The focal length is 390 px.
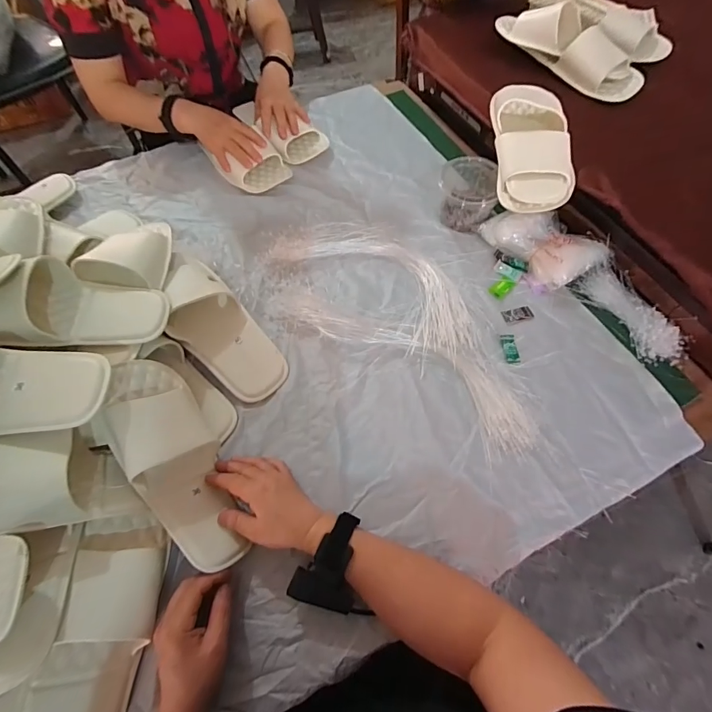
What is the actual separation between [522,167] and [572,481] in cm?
47.2

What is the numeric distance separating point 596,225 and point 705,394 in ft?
0.981

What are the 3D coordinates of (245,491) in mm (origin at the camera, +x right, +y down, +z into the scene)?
(-127, 155, 448)

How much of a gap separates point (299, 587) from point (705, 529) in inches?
48.94

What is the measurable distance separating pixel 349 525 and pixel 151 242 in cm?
47.8

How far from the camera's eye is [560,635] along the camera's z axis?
975 millimetres

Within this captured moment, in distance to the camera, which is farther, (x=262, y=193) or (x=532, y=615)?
(x=532, y=615)

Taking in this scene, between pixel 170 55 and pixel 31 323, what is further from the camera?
pixel 170 55

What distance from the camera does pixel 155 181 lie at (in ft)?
2.562

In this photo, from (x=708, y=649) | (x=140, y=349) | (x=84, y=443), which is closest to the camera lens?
(x=84, y=443)

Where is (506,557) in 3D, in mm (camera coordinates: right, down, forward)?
(180, 241, 467)

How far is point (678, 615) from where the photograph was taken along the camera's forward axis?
3.256 ft

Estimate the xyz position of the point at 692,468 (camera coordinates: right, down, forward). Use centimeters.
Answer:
(100.8, 33.8, 117.0)

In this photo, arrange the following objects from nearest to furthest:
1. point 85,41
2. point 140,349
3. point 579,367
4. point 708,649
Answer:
point 140,349
point 579,367
point 85,41
point 708,649

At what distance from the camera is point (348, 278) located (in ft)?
2.161

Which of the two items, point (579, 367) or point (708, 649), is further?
point (708, 649)

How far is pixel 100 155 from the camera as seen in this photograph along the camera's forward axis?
73.94 inches

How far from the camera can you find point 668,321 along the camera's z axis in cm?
58.7

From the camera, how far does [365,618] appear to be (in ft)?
1.452

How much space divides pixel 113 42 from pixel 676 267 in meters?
1.042

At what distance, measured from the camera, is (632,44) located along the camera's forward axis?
0.754 metres

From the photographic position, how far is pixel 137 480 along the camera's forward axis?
43.8 centimetres

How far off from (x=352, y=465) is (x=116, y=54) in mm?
906
